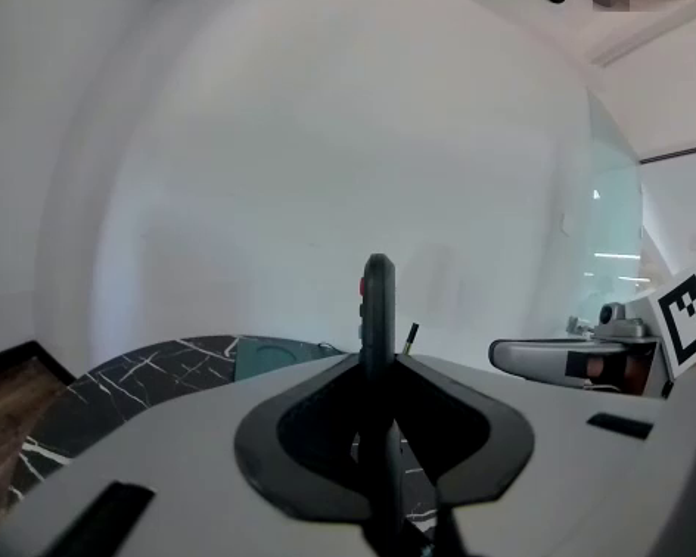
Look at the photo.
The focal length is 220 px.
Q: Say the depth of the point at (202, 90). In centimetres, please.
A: roughly 53.1 centimetres
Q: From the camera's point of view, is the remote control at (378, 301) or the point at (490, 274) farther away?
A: the point at (490, 274)
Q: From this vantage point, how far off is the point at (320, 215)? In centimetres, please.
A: roughly 63.2 centimetres
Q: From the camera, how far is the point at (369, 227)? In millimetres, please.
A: roughly 648 millimetres
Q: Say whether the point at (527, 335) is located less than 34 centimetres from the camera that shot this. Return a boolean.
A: false
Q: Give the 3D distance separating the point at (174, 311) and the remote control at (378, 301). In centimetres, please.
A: roughly 79.7 centimetres
